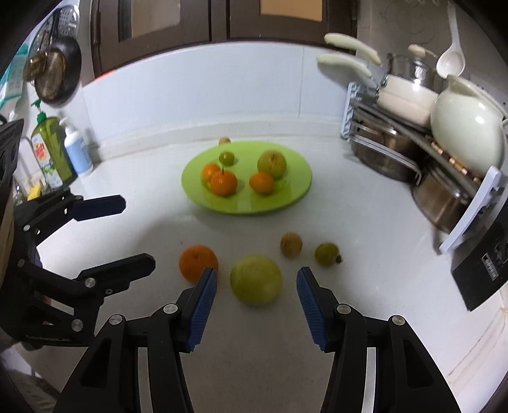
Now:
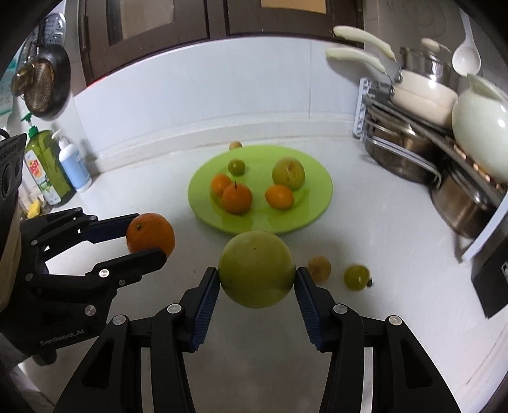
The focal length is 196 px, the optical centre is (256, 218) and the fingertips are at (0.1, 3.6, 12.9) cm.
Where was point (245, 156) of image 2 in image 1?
[235, 149]
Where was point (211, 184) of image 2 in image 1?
[202, 171]
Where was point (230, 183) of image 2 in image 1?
[219, 170]
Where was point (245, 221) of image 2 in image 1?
[230, 203]
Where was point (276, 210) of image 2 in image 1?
[258, 194]
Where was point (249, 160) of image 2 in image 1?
[238, 153]
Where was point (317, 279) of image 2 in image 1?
[288, 252]
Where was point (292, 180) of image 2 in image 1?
[274, 169]
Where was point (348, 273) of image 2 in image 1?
[318, 249]
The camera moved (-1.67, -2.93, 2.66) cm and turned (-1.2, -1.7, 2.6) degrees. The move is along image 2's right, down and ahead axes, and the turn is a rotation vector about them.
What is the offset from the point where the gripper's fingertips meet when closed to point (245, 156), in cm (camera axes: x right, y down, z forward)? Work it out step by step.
Same point in image 1: (235, 149)
Lens distortion: too large to triangulate
Depth by eye ≈ 35.1 cm
Right of the camera ≈ -2.0 cm
Down from the camera ≈ -11.5 cm
Offset = (right, down, depth) - fingertips = (-2.0, -11.5, 35.1) - (0.1, 3.6, 12.9) = (-2.1, -15.1, 22.2) cm
Is that point where the fingertips would close? no
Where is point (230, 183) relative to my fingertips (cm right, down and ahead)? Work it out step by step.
Same point in image 1: (219, 170)
Lens distortion: small
Corrected for the turn = (219, 170) rotated by (1.2, 1.7, -2.6) degrees = (223, 167)
Shift in y = 167 - 183 = -16 px
Pixels from centre = 167 - 218 = -51 px
Depth = (focal length · move down - pixels from centre · move ahead) / shift = (196 · (-2.93) - (-51) · 2.66) / (-16) = (-574.28 - (-135.66)) / (-16) = -438.62 / (-16) = 27.4 cm
Right of the camera = (x - centre x) · depth / focal length = (230 - 256) · 27.4 / 196 = -3.6 cm
Down from the camera = (y - centre y) · depth / focal length = (183 - 218) · 27.4 / 196 = -4.9 cm
Offset = (right, down, depth) - fingertips = (-3.6, -4.9, 27.4) - (0.1, 3.6, 12.9) = (-3.7, -8.5, 14.5) cm
Is that point where the fingertips would close? no
